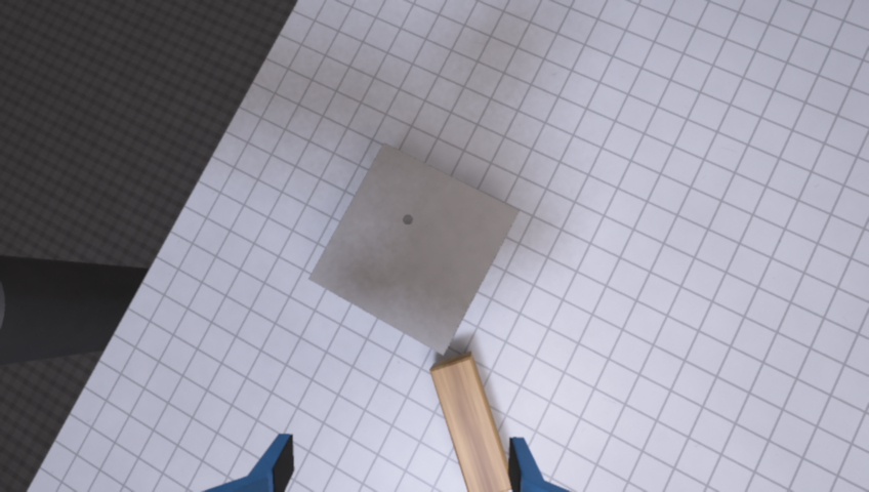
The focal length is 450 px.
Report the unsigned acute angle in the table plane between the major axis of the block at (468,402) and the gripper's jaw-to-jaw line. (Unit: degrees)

71°

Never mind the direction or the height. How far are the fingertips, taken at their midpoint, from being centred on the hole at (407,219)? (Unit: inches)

3.7 in

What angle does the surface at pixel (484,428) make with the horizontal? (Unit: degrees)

0°

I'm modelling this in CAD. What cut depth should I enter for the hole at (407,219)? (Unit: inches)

0.2 in

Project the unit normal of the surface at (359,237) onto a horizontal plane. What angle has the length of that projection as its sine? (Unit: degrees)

0°

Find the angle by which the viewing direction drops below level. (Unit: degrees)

81°

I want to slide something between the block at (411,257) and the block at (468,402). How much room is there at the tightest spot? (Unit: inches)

0.4 in

